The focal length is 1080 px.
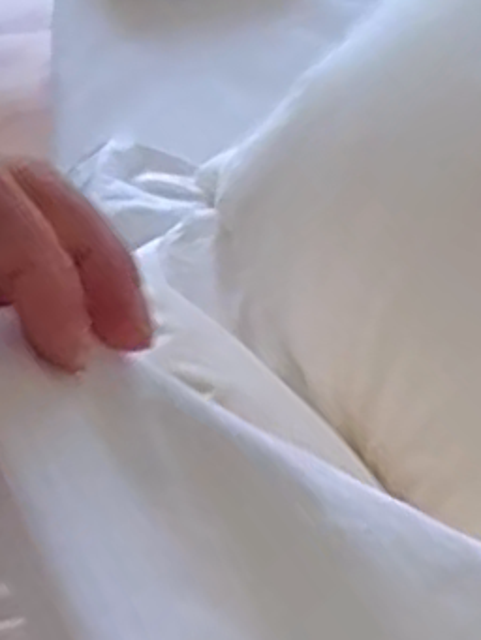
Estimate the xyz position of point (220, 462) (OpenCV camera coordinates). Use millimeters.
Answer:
(-4, 33, 259)

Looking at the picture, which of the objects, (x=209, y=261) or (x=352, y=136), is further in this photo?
(x=209, y=261)

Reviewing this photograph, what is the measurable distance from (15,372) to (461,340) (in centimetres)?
43.4

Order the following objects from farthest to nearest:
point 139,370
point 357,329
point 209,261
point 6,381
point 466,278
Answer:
point 209,261 > point 357,329 > point 466,278 > point 139,370 > point 6,381

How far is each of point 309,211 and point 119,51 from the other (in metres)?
0.40

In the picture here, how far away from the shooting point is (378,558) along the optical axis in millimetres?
308

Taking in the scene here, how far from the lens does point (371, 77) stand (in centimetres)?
71.2

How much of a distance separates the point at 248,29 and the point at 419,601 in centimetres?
80.5

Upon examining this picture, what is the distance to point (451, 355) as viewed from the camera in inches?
24.75

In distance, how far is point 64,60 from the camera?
103.9 centimetres

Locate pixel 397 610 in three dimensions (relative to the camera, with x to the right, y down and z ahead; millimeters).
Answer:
(44, 80, 311)

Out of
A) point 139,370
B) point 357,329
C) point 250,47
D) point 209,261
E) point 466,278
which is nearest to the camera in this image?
point 139,370

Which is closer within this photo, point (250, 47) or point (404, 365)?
point (404, 365)

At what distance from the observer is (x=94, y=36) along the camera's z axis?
1063 mm

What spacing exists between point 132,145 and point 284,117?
0.21m

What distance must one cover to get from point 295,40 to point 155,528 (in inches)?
33.08

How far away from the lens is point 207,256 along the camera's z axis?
0.84m

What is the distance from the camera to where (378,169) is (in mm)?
677

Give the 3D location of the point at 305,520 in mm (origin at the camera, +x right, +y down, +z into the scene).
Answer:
(17, 51, 285)

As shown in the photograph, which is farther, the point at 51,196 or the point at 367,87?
the point at 367,87

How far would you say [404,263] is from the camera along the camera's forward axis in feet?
2.14

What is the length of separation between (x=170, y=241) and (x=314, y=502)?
1.920 ft

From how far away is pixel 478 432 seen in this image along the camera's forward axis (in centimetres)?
61.5
